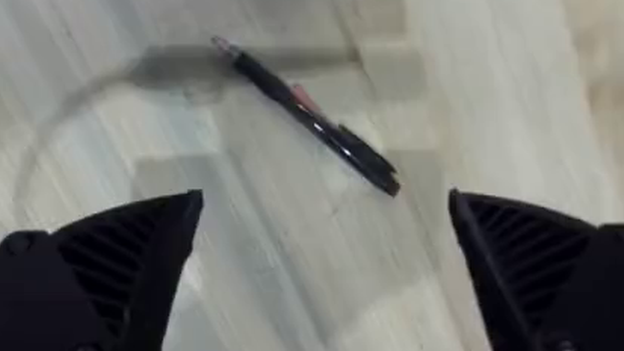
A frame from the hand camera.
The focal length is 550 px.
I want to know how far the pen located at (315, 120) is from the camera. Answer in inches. 12.9 inches
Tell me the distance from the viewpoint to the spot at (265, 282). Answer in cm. 35.7 centimetres
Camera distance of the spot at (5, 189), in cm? 31.5 centimetres
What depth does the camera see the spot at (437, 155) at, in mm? 353 millimetres
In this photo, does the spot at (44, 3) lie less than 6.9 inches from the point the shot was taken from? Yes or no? No
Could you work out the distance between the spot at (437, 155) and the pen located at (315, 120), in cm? 8.4 centimetres
